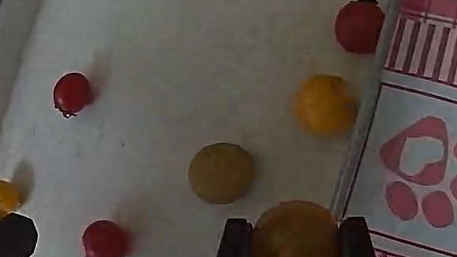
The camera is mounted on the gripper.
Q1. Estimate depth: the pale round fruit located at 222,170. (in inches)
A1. 7.6 inches

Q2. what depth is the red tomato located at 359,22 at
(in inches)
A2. 7.6 inches

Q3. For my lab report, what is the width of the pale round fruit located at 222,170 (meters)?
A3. 0.027 meters

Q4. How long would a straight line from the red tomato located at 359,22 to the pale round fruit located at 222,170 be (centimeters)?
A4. 8.0 centimeters

